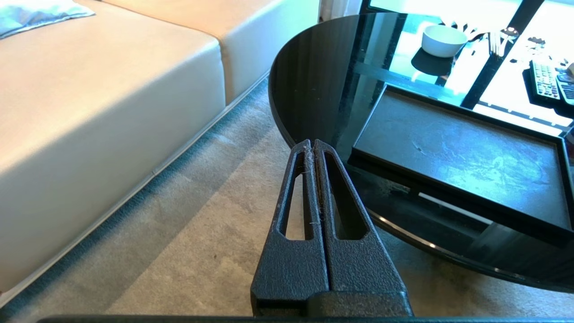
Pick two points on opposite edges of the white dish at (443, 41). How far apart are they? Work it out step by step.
Physical size: about 10.7 cm
Opposite edges: (423, 34), (461, 47)
Size in the image = sqrt((461 - 423)^2 + (47 - 34)^2) = 40 px
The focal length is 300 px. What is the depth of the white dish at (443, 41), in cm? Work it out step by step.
Distance from the camera = focal length * physical size / size in the image = 300 * 10.7 / 40 = 80.2 cm
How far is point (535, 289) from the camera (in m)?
0.83
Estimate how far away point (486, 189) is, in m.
0.48
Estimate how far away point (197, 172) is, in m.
1.06
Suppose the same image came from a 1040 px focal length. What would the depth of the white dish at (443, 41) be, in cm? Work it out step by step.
Distance from the camera = focal length * physical size / size in the image = 1040 * 10.7 / 40 = 278.2 cm
